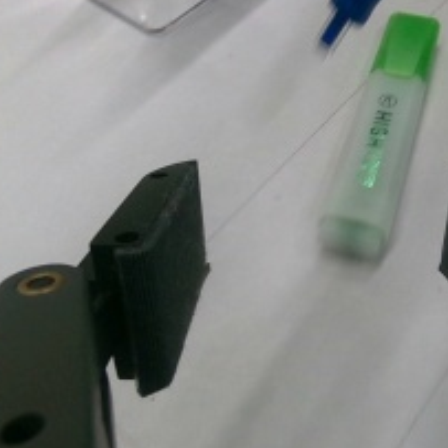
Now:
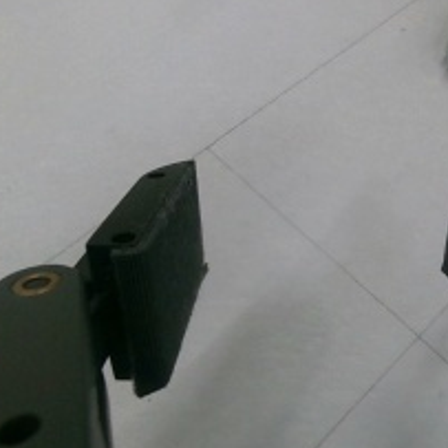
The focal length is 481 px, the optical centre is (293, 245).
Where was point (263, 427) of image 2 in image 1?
out of view
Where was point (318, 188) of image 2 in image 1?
[188, 421]
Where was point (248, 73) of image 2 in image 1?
hidden
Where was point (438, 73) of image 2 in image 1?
[313, 252]
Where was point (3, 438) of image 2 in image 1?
on the gripper
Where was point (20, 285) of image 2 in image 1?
on the gripper
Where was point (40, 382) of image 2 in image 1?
on the gripper
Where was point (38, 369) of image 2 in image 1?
on the gripper
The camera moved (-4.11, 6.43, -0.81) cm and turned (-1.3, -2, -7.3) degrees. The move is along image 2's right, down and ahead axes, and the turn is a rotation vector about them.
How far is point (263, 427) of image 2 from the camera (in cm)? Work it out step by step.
In image 1: out of view, so can't triangulate
Depth ~ 12.1 cm
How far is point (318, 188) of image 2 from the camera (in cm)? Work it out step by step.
In image 1: (188, 421)
Lens distortion: small
Without the rotation = (188, 421) rotated by (1.3, 2, 7.3) degrees = (186, 394)
Disparity in y = 394 - 188 = 206 px
Pixels from centre = 394 - 245 = 149 px
Depth = (focal length * move down - pixels from centre * move ahead) / disparity = (481 * 6.43 - 149 * (-0.81)) / 206 = (3092.83 - (-120.69)) / 206 = 3213.52 / 206 = 15.6 cm
